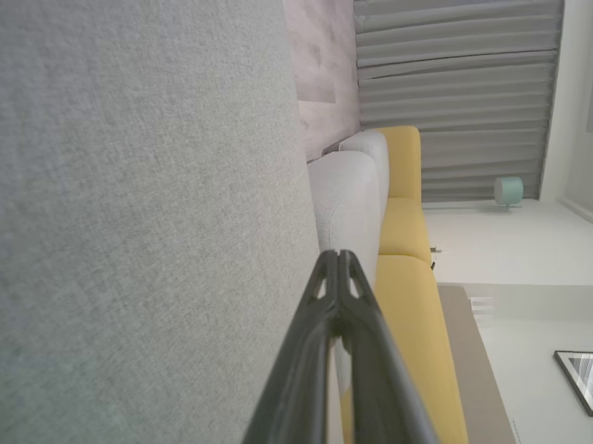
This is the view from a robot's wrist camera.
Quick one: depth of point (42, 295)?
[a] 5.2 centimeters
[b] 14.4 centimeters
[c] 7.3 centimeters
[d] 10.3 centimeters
d
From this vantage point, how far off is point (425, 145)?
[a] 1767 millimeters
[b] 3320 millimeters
b
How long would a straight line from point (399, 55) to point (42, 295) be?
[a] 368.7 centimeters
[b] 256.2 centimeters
a
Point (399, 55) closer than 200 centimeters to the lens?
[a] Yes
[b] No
b
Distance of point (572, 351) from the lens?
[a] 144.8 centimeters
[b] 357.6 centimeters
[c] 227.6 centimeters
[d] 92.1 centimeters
a
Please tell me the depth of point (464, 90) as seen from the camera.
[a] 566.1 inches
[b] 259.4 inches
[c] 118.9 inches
c
